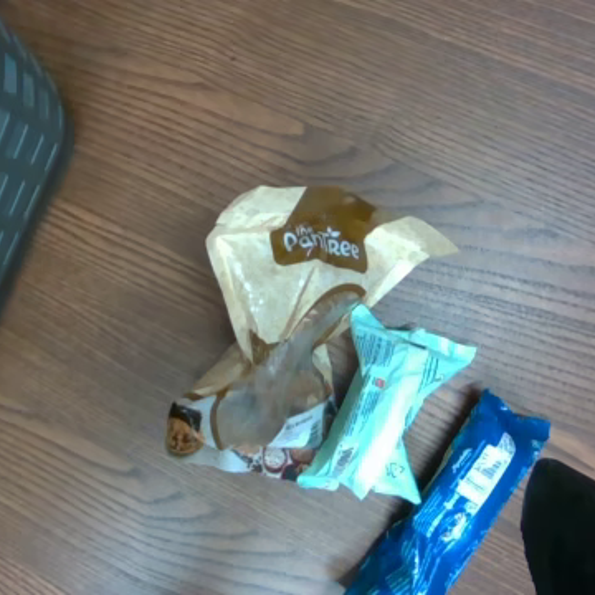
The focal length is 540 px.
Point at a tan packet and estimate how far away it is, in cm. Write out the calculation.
Pixel: (308, 248)
Endpoints: (183, 458), (361, 199)
Apparent span = sqrt((361 - 183)**2 + (458 - 199)**2) = 314 px
Physical span ~ 18.7 cm
Depth = focal length * physical span / apparent span = 540 * 18.7 / 314 = 32.2 cm
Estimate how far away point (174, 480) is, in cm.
40.6
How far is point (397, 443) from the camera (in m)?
0.33
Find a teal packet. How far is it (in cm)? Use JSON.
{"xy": [410, 361], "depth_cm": 33.3}
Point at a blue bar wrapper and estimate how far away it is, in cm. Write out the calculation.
Pixel: (415, 564)
Endpoints: (425, 491), (485, 534)
Apparent span = sqrt((485 - 425)**2 + (534 - 491)**2) = 74 px
Physical span ~ 4.5 cm
Depth = focal length * physical span / apparent span = 540 * 4.5 / 74 = 32.8 cm
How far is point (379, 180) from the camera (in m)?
0.38
